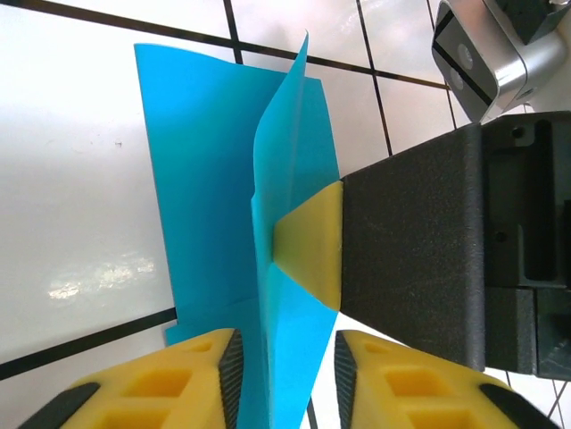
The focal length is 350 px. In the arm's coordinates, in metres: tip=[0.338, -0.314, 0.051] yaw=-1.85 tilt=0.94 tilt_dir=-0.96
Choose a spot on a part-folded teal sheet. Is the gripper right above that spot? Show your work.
Part-folded teal sheet: at (241, 138)
Going straight down, the gripper lands at: (211, 332)
Gap right in the picture ≈ 0.009 m
Gap up in the picture ≈ 0.075 m
Picture right, in the arm's axes = (cos(yaw), sin(yaw)) = (cos(-1.85), sin(-1.85)) = (-0.276, -0.961)
Picture up, in the arm's axes = (-sin(yaw), cos(yaw)) = (0.961, -0.276)
Move = gap right * picture right + gap up * picture up = 0.009 * (-0.276, -0.961) + 0.075 * (0.961, -0.276) = (0.070, -0.029) m
New position = tip + move = (0.338, -0.314) + (0.070, -0.029) = (0.408, -0.343) m
Length of the move = sqrt(0.070^2 + (-0.029)^2) = 0.076 m
Lined up (within 0.02 m)? 0.076 >= 0.02, so no
